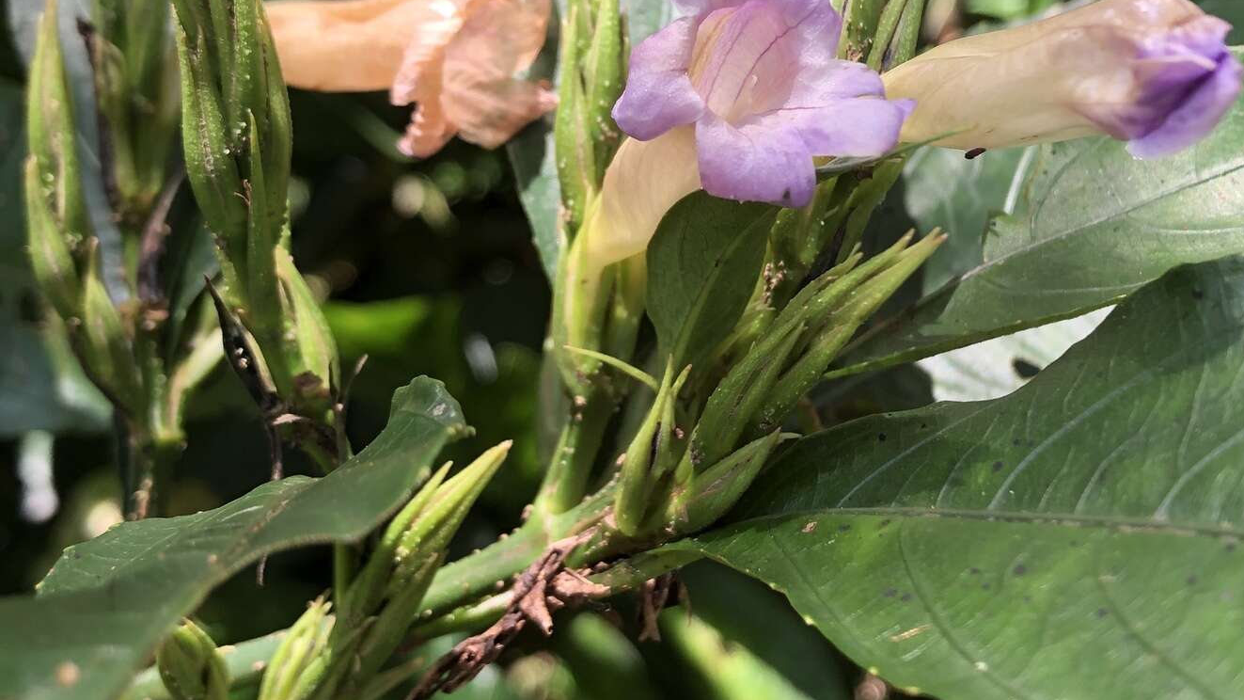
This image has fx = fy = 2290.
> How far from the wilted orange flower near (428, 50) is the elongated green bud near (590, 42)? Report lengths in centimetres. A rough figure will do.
3 centimetres
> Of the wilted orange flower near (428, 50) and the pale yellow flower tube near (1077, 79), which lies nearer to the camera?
The pale yellow flower tube
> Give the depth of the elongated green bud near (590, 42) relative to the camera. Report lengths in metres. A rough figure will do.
0.23 metres
